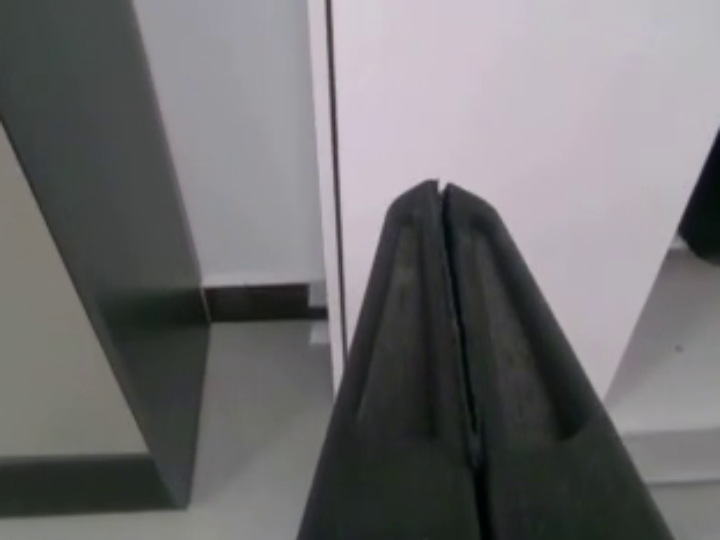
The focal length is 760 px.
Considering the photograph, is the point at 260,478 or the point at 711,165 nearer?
the point at 711,165

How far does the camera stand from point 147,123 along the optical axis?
2.273 feet

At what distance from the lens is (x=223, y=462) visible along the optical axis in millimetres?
846

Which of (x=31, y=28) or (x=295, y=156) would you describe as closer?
(x=31, y=28)

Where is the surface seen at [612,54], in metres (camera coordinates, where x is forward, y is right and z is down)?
(0.405, 0.138, -0.118)

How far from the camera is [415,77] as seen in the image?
0.410m

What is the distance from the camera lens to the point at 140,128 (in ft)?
2.187

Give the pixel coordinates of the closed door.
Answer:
(545, 24)

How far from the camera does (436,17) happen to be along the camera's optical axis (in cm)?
38.2

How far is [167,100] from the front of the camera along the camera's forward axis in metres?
0.728

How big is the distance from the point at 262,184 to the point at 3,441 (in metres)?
0.347

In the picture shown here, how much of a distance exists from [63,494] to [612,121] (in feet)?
2.075

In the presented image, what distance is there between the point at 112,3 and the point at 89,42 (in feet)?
0.246

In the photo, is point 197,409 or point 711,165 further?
point 197,409

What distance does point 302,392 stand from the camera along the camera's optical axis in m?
0.900

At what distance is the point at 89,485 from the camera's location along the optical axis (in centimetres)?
75.7

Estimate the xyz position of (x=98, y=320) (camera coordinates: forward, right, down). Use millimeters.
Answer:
(566, -193, 37)

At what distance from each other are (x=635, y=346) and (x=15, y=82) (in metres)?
0.629
